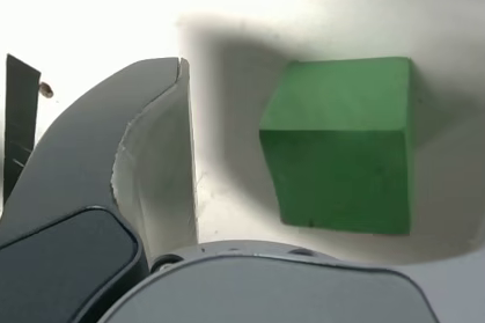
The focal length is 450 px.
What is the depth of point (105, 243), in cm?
6.8
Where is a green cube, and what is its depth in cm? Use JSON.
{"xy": [335, 126], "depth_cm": 12.3}
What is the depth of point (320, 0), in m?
0.145
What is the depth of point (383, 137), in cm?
11.7
